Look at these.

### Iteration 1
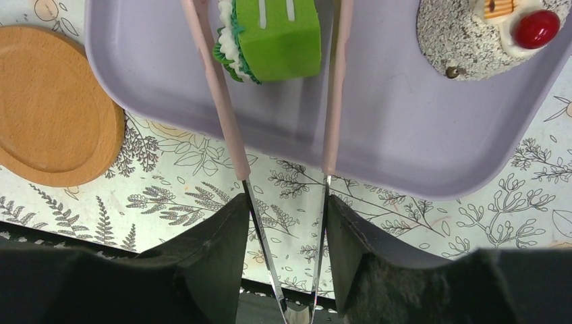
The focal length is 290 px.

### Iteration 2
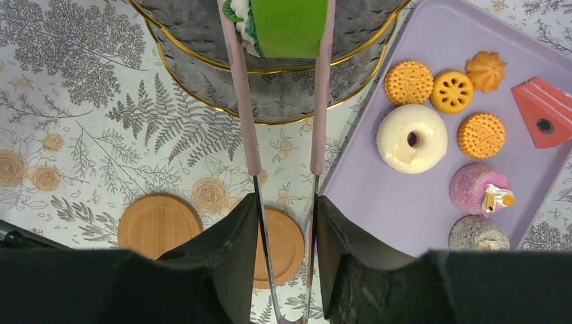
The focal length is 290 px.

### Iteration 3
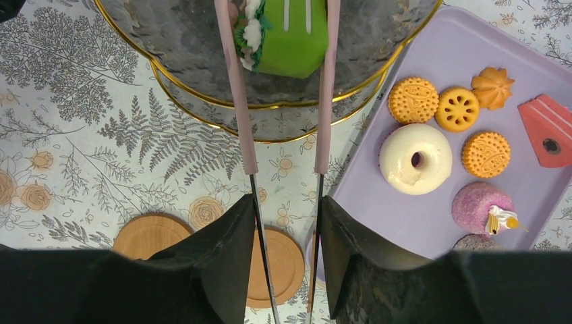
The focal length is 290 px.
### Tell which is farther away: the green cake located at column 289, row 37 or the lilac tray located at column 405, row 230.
the lilac tray

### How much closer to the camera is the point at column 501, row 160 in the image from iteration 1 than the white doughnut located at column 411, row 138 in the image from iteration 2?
15.3 centimetres

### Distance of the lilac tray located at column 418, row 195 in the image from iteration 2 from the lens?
31.9 centimetres

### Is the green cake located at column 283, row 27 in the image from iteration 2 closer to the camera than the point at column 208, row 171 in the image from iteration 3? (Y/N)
Y

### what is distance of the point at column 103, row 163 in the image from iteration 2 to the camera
30.8 centimetres

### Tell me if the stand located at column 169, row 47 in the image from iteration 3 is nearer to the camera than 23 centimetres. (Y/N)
Y

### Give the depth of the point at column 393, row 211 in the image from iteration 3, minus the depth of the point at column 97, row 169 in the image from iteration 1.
14.1 centimetres

